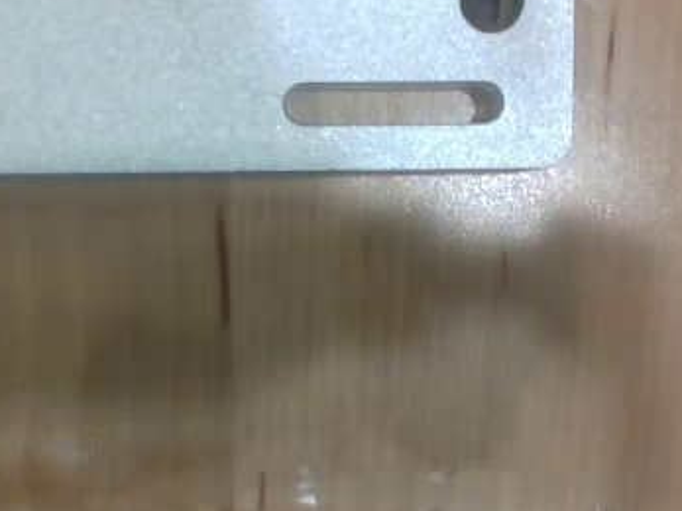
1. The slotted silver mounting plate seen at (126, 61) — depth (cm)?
Looks like 15.9 cm.
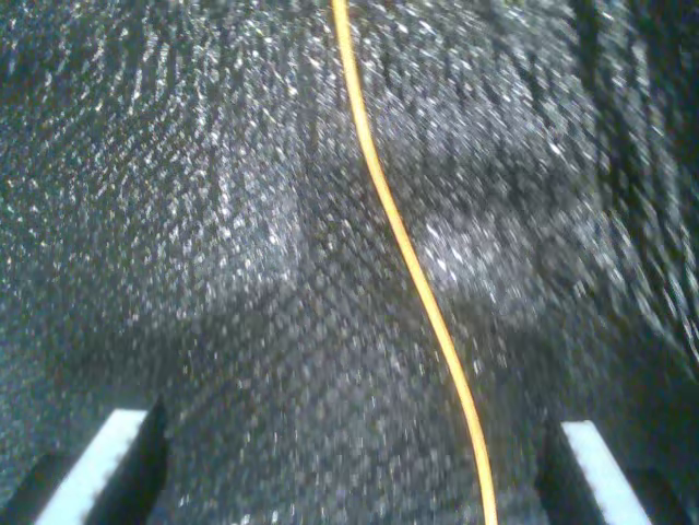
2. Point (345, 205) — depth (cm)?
Looks like 33.6 cm.
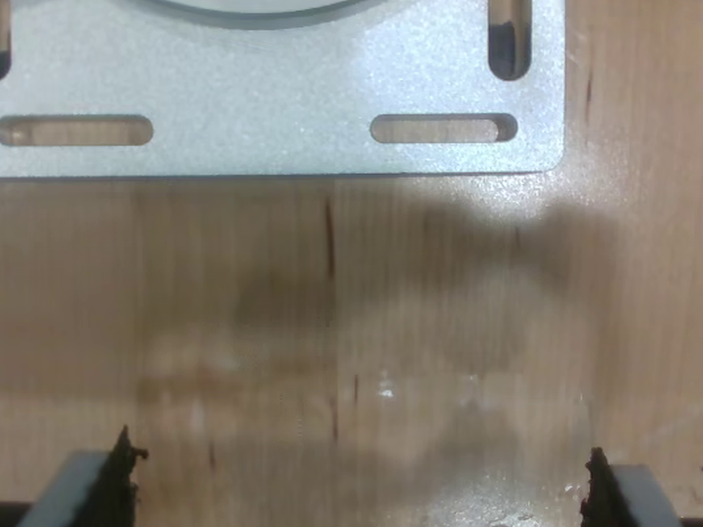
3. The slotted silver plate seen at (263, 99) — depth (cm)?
Looks like 16.0 cm.
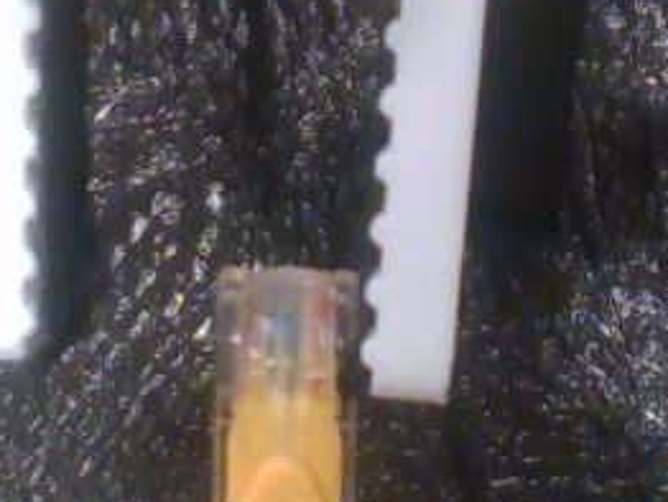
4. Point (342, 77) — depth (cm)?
Looks like 37.4 cm.
